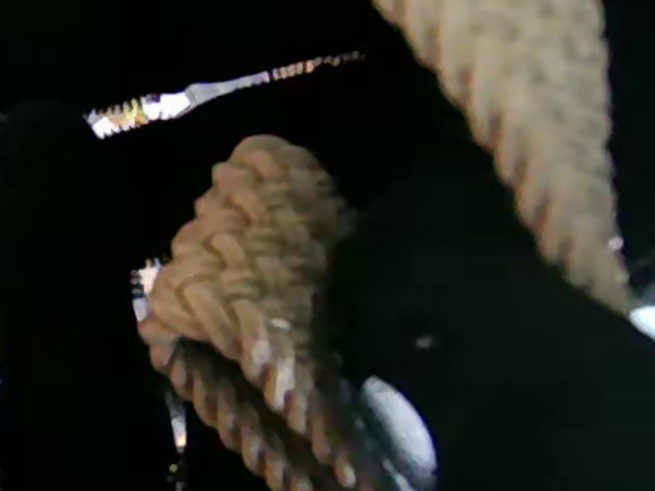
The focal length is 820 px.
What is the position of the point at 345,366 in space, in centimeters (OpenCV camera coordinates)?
(0.1, 1.2, 8.8)

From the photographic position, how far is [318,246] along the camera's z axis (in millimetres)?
91

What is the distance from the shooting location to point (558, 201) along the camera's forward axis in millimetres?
89

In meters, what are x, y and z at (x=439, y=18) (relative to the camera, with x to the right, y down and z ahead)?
(0.009, -0.021, 0.084)

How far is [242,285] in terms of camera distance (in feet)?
0.279

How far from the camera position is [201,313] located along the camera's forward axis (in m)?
0.084

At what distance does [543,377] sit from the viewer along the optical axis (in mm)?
72

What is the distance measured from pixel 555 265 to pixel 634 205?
0.067 ft

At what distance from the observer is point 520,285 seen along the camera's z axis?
80 millimetres

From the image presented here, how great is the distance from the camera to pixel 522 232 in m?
0.088

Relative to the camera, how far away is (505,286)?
8.0 centimetres

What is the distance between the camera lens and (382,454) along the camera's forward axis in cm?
8.9

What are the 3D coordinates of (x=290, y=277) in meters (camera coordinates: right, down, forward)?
(-0.004, 0.003, 0.088)
